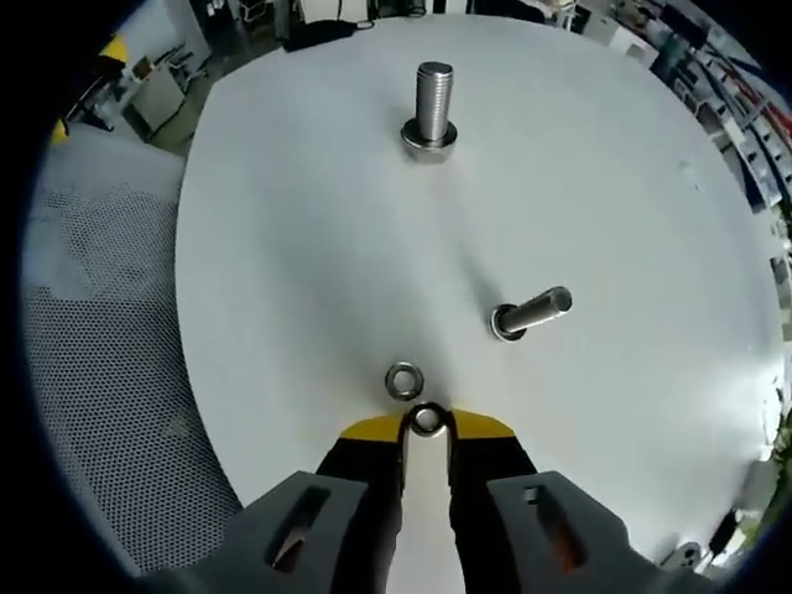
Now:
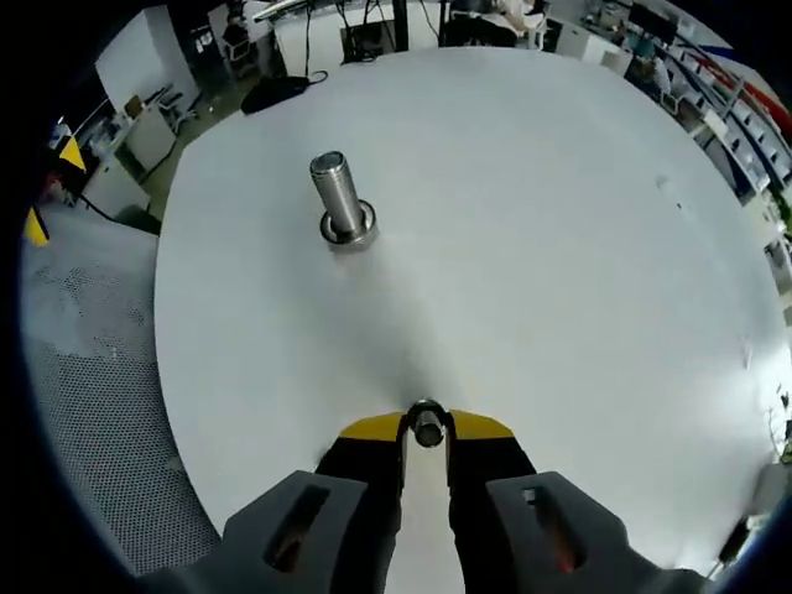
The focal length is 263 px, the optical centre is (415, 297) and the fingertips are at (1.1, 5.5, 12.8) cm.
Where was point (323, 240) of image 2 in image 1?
[399, 148]
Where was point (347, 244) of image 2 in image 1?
[429, 149]
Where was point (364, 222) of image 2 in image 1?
[447, 135]
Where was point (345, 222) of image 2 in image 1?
[432, 129]
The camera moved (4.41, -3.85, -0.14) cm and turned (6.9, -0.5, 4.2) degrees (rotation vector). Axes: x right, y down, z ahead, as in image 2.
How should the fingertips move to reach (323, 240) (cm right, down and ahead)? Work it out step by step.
Same point in image 1: (399, 148)
Lens distortion: significant, but it mostly cancels in the depth
Without the rotation = (399, 148) rotated by (-6.9, 0.5, -4.2) degrees = (393, 189)
Parallax in x = 393 - 323 = 70 px
Pixels from centre = 393 - 415 = -22 px
Depth = (focal length × move right - pixels from centre × move ahead) / parallax = (263 × 4.41 - (-22) × (-0.14)) / 70 = (1159.83 - 3.08) / 70 = 1156.75 / 70 = 16.5 cm
Right of the camera ≈ -6.2 cm
Down from the camera ≈ -3.8 cm
Offset = (right, down, depth) - fingertips = (-6.2, -3.8, 16.5) - (1.1, 5.5, 12.8) = (-7.3, -9.3, 3.7) cm
Between the fingers? no
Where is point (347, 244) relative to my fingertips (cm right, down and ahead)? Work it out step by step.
Same point in image 1: (429, 149)
Lens distortion: significant, but it mostly cancels in the depth
Without the rotation = (429, 149) rotated by (-6.9, 0.5, -4.2) degrees = (421, 188)
Parallax in x = 421 - 347 = 74 px
Pixels from centre = 421 - 415 = 6 px
Depth = (focal length × move right - pixels from centre × move ahead) / parallax = (263 × 4.41 - 6 × (-0.14)) / 74 = (1159.83 - (-0.84)) / 74 = 1160.67 / 74 = 15.7 cm
Right of the camera ≈ -4.2 cm
Down from the camera ≈ -3.3 cm
Offset = (right, down, depth) - fingertips = (-4.2, -3.3, 15.7) - (1.1, 5.5, 12.8) = (-5.3, -8.8, 2.9) cm
Between the fingers? no
